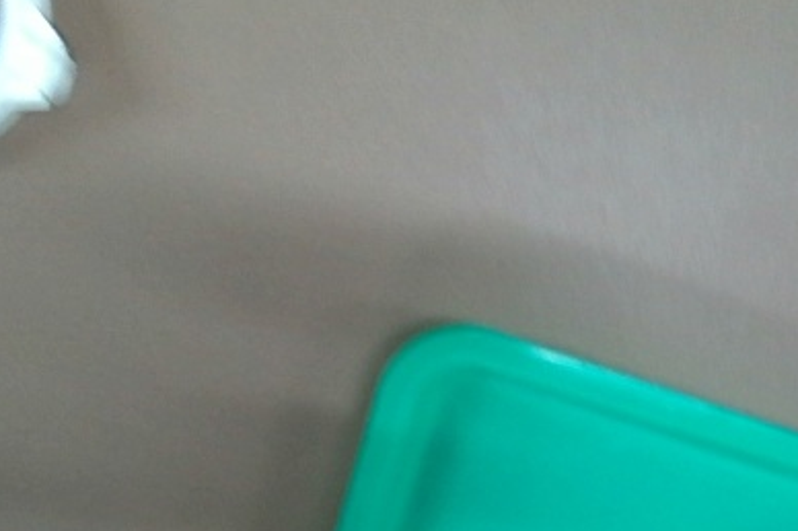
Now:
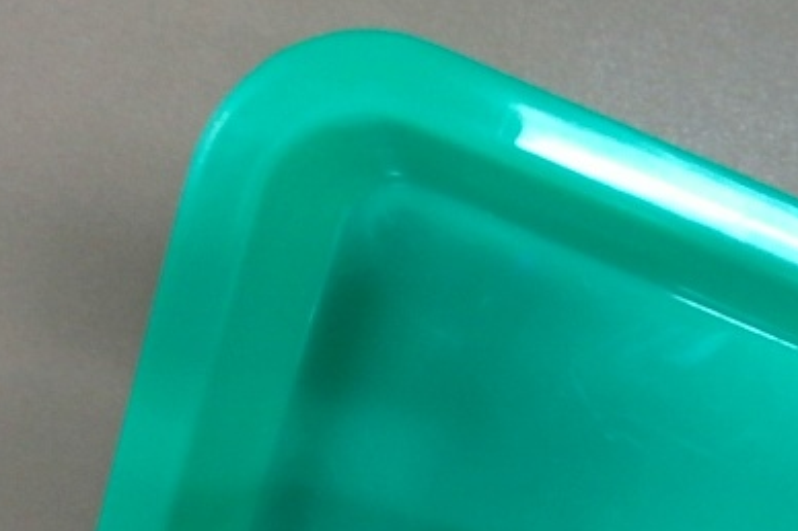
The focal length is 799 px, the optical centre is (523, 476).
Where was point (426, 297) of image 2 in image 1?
[487, 430]
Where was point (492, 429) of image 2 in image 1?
[523, 493]
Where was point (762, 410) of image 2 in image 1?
[660, 474]
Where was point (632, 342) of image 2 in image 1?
[593, 446]
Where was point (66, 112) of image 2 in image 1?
[300, 351]
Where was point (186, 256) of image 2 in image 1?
[380, 430]
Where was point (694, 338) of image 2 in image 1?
[623, 442]
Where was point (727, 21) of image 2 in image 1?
[629, 293]
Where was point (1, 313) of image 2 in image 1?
[261, 451]
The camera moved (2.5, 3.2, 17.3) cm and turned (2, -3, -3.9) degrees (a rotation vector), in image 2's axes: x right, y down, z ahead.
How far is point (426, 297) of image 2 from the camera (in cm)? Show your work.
Same point in image 1: (487, 430)
Lens distortion: small
Without the rotation = (487, 430) rotated by (-2, 3, 3.9) degrees = (531, 457)
Disparity in y = 457 - 297 = 160 px
Pixels from centre = 457 - 476 = -19 px
Depth = (focal length * move down - pixels from centre * move ahead) / disparity = (799 * 3.2 - (-19) * 17.3) / 160 = (2556.8 - (-328.7)) / 160 = 2885.5 / 160 = 18.0 cm
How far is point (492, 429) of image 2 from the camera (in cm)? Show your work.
Same point in image 1: (523, 493)
Lens distortion: small
Without the rotation = (523, 493) rotated by (-2, 3, 3.9) degrees = (563, 522)
Disparity in y = 522 - 429 = 93 px
Pixels from centre = 522 - 476 = 46 px
Depth = (focal length * move down - pixels from centre * move ahead) / disparity = (799 * 3.2 - 46 * 17.3) / 93 = (2556.8 - 795.8) / 93 = 1761 / 93 = 18.9 cm
